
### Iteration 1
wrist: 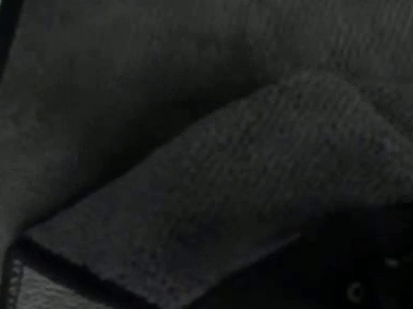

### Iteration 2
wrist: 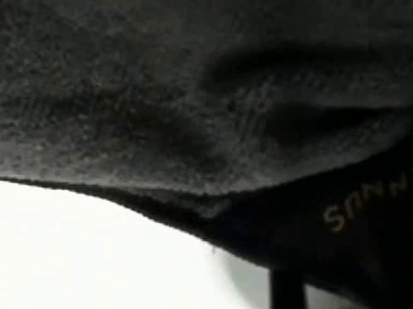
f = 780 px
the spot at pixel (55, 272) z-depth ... 29 cm
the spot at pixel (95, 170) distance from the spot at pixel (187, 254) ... 9 cm
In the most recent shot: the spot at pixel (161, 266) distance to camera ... 28 cm
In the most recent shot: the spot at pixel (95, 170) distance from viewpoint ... 18 cm
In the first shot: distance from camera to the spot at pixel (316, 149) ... 19 cm
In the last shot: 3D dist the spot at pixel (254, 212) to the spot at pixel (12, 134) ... 6 cm
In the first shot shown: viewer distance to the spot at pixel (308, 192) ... 19 cm
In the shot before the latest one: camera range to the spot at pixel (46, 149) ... 22 cm
